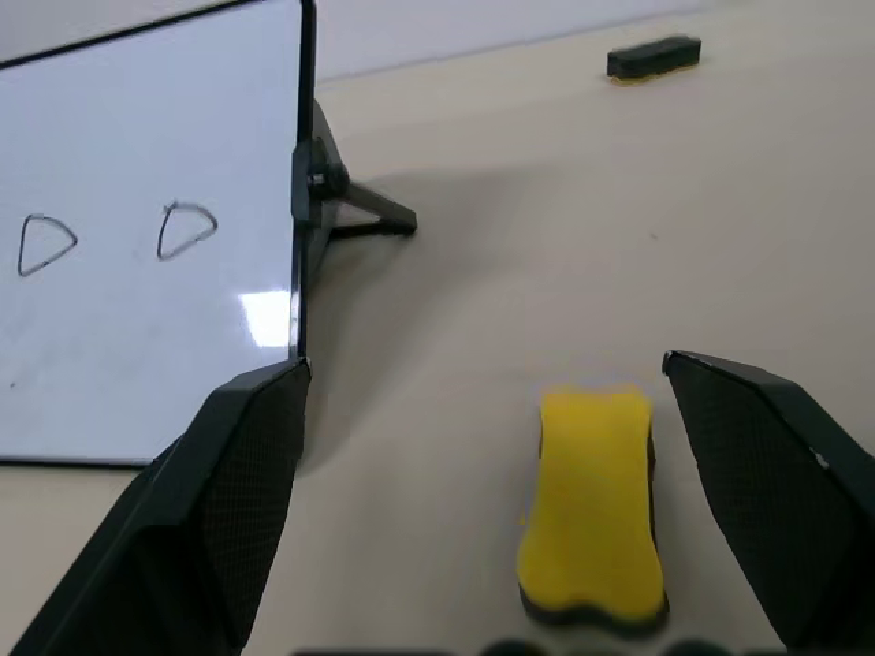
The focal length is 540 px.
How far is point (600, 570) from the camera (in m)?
0.133
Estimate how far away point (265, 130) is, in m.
0.230
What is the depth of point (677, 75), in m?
0.390
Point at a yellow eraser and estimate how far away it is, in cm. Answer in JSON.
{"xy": [591, 499], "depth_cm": 14.5}
